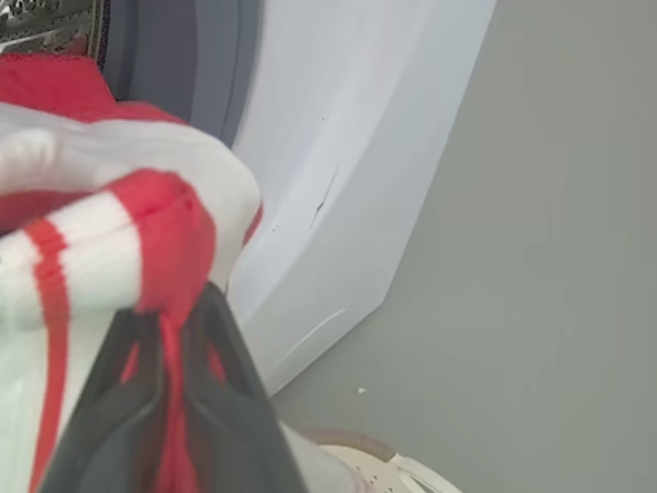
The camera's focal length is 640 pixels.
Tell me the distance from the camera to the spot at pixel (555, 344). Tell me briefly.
Roughly 68.8 centimeters.
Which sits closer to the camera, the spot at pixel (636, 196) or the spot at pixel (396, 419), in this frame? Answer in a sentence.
The spot at pixel (396, 419) is nearer the lens.
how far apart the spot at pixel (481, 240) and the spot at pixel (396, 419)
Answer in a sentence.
That's roughly 22.7 centimeters.
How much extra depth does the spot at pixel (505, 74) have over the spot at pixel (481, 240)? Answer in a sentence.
It's 12.8 centimeters deeper.
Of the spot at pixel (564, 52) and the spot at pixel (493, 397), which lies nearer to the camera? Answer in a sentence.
That would be the spot at pixel (493, 397).
